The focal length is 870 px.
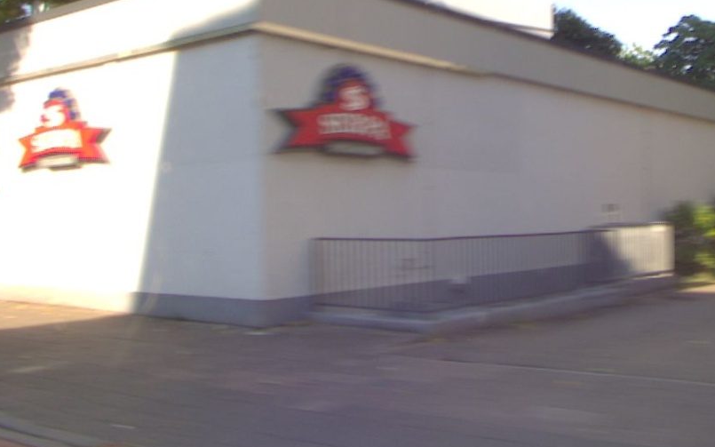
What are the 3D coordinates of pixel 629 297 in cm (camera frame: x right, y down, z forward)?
(485, 126, 1511)

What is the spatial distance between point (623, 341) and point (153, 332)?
574 cm

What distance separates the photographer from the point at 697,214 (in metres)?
18.9

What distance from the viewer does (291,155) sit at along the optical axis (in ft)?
37.0

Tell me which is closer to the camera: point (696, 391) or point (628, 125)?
point (696, 391)

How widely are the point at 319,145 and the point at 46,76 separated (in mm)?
5397

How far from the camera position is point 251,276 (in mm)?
11119

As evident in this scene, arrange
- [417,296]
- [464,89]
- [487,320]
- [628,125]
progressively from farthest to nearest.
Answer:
[628,125] > [464,89] > [417,296] > [487,320]

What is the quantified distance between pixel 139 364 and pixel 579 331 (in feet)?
17.5

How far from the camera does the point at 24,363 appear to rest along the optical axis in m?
9.38

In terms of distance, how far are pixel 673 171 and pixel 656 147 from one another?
1084 mm

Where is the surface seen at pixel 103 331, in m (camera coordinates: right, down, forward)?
(-3.14, 1.30, 11.34)

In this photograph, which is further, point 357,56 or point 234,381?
point 357,56

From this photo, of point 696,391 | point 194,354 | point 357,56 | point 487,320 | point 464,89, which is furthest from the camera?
point 464,89

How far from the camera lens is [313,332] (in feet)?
34.9

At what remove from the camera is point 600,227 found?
47.3ft

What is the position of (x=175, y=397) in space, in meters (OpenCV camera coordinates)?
(-1.54, 1.44, 7.69)

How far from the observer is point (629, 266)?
15.3 m

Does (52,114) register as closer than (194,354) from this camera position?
No

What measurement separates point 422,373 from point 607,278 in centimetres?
663

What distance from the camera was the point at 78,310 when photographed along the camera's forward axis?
1338 cm

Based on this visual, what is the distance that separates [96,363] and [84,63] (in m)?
5.91

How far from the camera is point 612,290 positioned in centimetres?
1378
